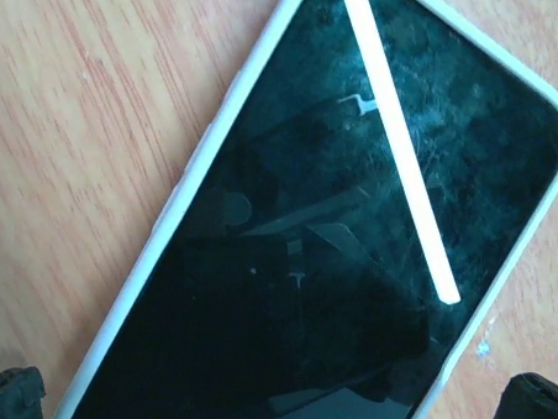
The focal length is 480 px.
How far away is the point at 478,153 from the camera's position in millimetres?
113

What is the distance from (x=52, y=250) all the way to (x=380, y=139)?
0.07 m

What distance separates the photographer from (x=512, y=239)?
0.12m

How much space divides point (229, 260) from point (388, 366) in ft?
0.16

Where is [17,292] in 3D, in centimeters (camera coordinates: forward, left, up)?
(10.0, 5.6, -1.8)

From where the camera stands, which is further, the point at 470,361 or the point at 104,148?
the point at 470,361

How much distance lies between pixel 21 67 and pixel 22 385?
61 mm

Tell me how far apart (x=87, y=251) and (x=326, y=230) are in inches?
2.06

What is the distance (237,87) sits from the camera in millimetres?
99

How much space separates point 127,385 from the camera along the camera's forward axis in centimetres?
10.2

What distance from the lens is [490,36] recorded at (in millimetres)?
117

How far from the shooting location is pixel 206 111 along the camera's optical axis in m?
0.10

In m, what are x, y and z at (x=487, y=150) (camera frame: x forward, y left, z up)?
(0.113, -0.048, 0.014)

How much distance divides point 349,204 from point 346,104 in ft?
0.07

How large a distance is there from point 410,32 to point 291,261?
0.06 m

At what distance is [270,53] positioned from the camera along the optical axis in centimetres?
9.9

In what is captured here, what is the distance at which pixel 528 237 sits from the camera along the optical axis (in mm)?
119

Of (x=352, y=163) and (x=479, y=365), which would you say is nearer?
(x=352, y=163)

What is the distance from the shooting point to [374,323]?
0.11m

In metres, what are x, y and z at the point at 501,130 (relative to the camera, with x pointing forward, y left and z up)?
(0.113, -0.051, 0.018)
